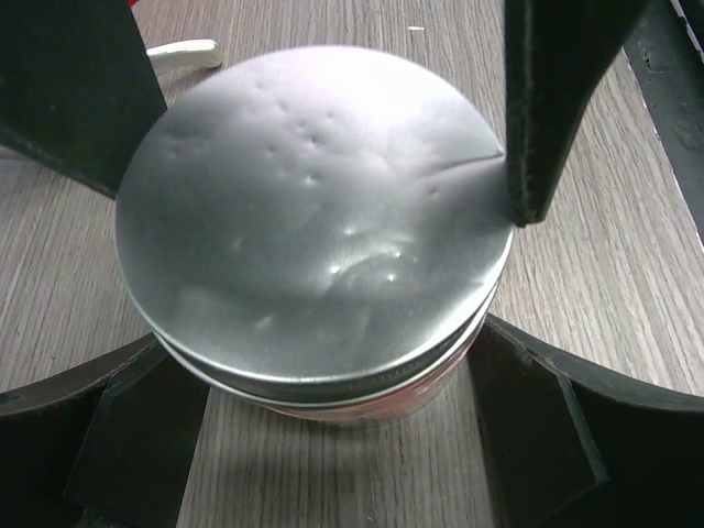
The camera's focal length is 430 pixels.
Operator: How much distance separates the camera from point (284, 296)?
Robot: about 7.7 cm
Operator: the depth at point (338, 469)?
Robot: about 14.0 cm
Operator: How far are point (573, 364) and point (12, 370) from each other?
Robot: about 20.0 cm
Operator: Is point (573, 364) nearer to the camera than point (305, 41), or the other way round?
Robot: point (573, 364)
